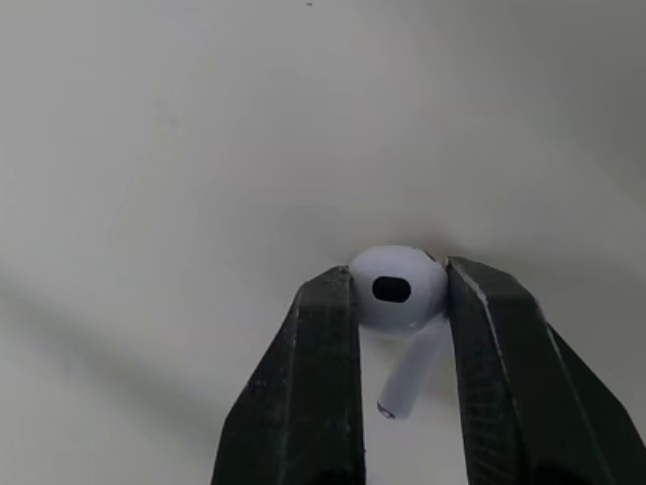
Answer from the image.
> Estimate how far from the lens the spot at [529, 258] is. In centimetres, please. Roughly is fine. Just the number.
11
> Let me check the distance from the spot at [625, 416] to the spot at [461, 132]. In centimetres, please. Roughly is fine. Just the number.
5
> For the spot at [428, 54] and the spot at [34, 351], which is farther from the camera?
spot at [34, 351]
